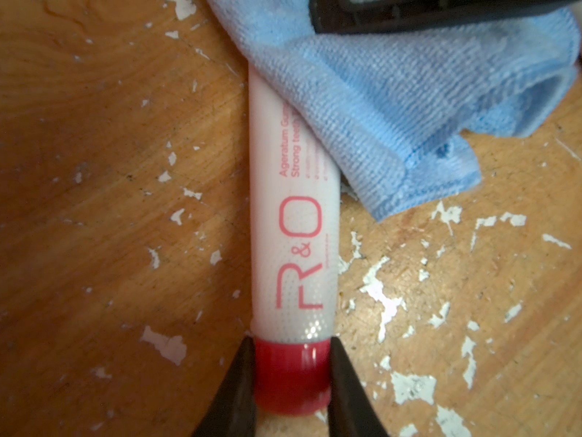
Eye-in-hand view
- Let me know the depth of the blue cloth at column 409, row 102. Write numbers in words.
- nine centimetres
- depth from camera for the red cap at column 291, row 378
Write numbers in words.
- eight centimetres
- Does the camera see the surface at column 496, row 388 at a greater distance than the toothpaste tube at column 292, row 246? Answer yes or no.
- yes
- what depth is the surface at column 157, row 132 at
Write numbers in words.
- ten centimetres
- what depth is the surface at column 46, row 311 at
Write numbers in words.
- nine centimetres
- i need the depth for the surface at column 52, row 408
Write numbers in words.
- nine centimetres
